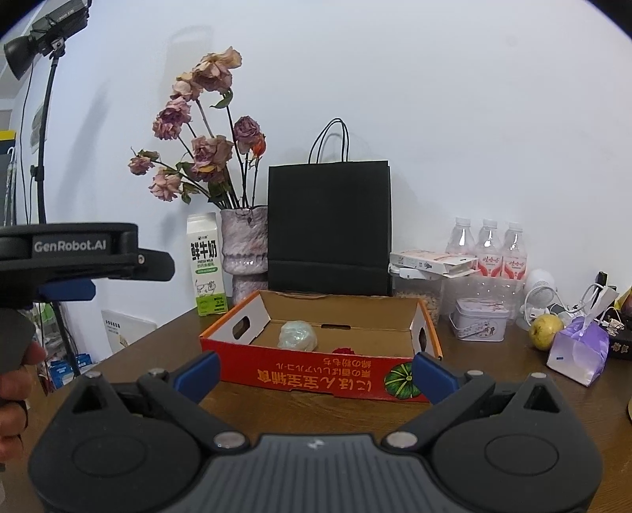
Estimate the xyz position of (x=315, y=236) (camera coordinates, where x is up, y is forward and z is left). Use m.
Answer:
(0.098, 0.586, 0.004)

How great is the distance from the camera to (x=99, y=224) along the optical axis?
0.327 feet

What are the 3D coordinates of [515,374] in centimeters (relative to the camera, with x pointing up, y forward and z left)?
(-14.6, 38.5, -32.4)

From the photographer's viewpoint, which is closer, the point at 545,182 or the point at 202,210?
the point at 545,182

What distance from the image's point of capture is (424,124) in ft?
1.813

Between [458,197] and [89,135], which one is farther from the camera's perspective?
[89,135]

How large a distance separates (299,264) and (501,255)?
1.438 ft

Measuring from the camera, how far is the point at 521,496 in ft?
0.105

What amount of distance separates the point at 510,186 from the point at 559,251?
20.3 centimetres

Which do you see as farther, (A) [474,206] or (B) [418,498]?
(A) [474,206]

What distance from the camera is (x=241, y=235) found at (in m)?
0.624

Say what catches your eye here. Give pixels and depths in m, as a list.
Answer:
- orange box [316, 379]: 0.375 m

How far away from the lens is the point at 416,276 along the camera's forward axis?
536mm

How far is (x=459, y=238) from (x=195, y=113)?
795 millimetres

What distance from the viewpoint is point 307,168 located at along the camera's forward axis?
559mm

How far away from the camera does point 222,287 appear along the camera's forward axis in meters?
0.666

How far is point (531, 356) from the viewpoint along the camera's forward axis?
16.85 inches

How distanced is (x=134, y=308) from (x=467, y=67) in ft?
4.447
